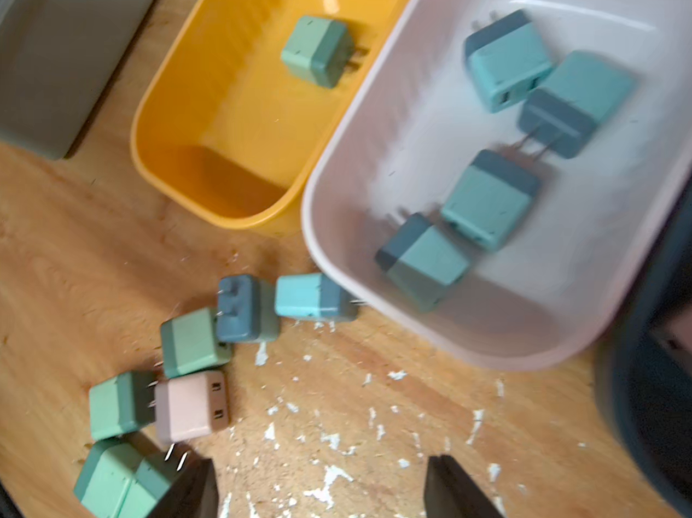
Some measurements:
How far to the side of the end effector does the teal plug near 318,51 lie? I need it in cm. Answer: left 0.4
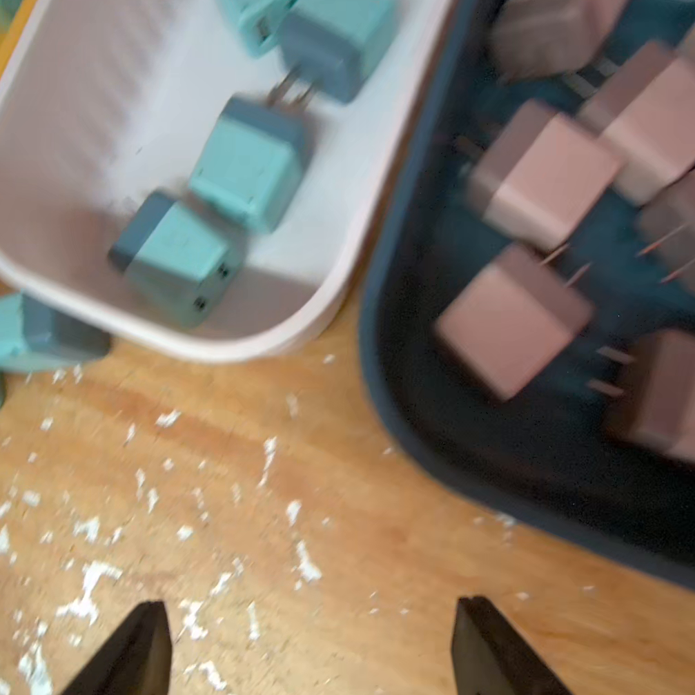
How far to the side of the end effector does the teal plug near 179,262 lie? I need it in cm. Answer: left 5.9
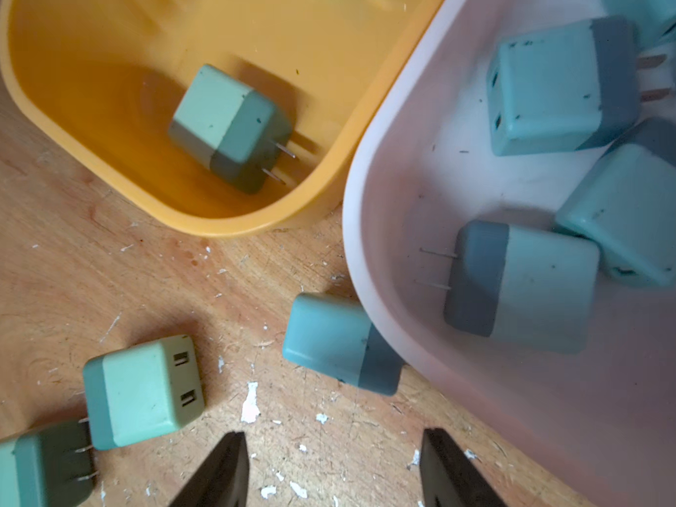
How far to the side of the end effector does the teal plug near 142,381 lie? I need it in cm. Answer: left 8.9
